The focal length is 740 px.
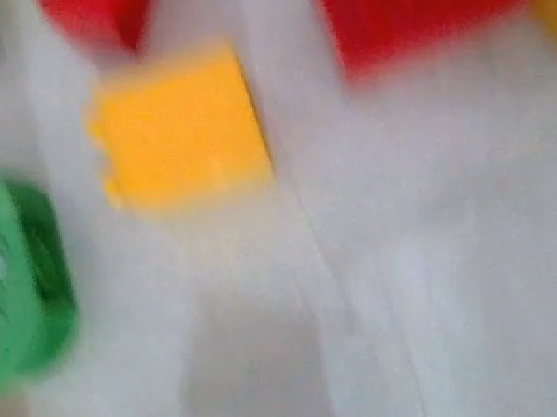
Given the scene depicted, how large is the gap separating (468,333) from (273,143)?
7.5cm

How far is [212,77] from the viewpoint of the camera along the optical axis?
0.183 metres

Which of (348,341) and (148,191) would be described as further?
(348,341)

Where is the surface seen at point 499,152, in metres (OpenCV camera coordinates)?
(0.060, -0.015, 0.210)

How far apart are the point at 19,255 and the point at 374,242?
3.80 inches

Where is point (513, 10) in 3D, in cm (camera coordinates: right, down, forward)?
(5.8, -5.0, 19.4)

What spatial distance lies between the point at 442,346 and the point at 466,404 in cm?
1.7

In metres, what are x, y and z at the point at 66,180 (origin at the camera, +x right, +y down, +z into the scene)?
(-0.064, -0.008, 0.215)

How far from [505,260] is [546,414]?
0.042m

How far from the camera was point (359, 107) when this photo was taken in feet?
0.698

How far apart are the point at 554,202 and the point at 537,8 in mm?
52

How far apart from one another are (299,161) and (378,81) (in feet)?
0.103

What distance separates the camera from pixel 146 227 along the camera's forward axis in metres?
0.212

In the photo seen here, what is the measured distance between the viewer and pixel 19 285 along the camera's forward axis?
0.181 metres

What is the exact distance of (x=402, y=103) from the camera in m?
0.212

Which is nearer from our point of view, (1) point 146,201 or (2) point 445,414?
(1) point 146,201

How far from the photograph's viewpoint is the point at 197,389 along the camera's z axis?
0.207 meters

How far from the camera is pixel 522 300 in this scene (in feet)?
0.675

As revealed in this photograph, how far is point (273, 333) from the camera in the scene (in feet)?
0.682

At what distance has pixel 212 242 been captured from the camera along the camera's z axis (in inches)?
8.31
